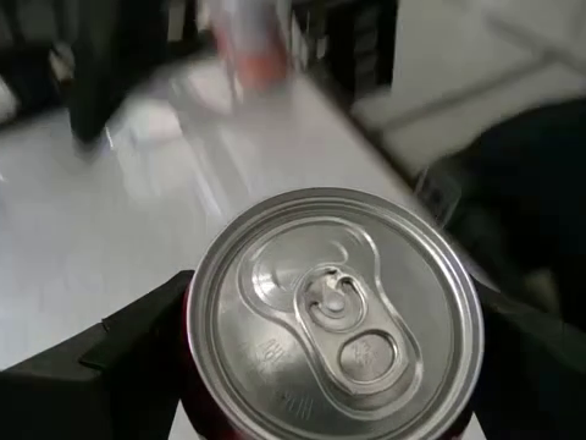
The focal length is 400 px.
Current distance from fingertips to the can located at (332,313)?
Close to 2.6 cm.

